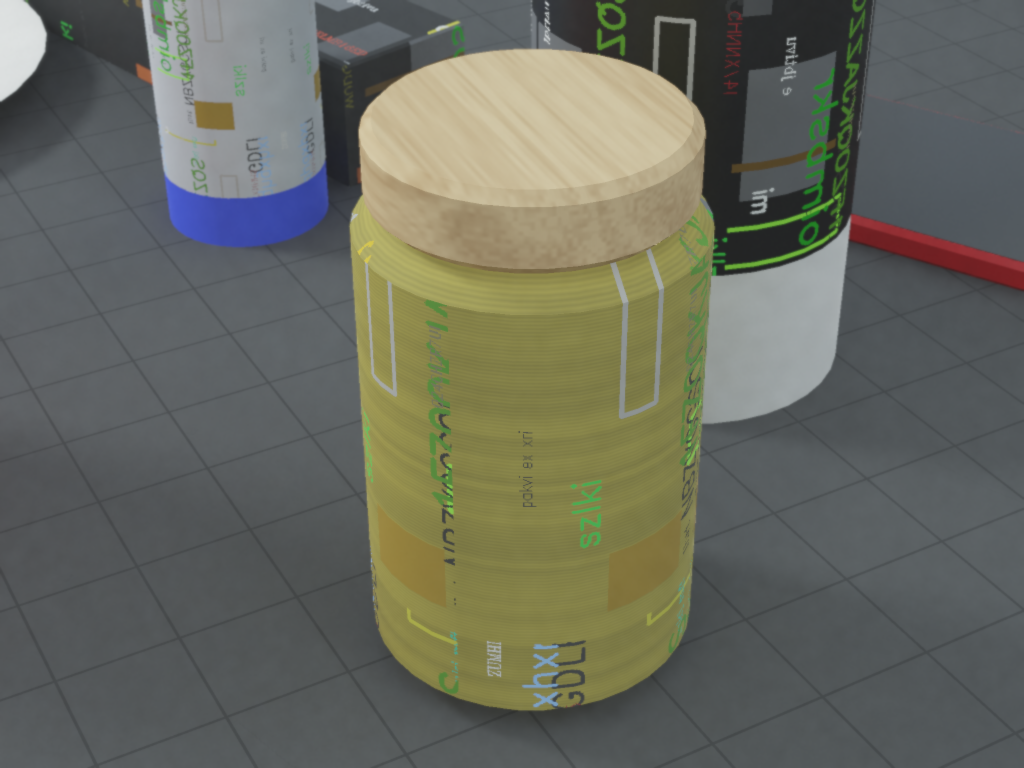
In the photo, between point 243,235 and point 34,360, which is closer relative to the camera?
point 34,360

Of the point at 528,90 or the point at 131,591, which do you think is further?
the point at 131,591

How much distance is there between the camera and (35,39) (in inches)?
22.53

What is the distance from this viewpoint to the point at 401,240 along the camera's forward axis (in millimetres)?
291

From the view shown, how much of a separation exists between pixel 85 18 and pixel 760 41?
11.78 inches

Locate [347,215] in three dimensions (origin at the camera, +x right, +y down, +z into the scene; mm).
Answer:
(-46, -47, 503)

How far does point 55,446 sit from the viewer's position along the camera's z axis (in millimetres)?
412

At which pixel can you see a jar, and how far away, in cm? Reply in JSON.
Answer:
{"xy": [532, 371], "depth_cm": 29.0}

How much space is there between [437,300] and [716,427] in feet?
0.474

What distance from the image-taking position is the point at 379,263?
29.5 centimetres

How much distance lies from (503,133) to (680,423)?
2.36 inches

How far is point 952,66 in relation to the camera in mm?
585

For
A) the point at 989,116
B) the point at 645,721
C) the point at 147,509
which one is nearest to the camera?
the point at 645,721

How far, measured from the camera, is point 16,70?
55.4 centimetres

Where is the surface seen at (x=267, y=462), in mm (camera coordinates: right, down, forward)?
(-56, 18, 406)

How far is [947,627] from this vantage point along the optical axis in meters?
0.359

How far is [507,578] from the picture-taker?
1.031 feet

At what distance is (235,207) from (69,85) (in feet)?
0.415
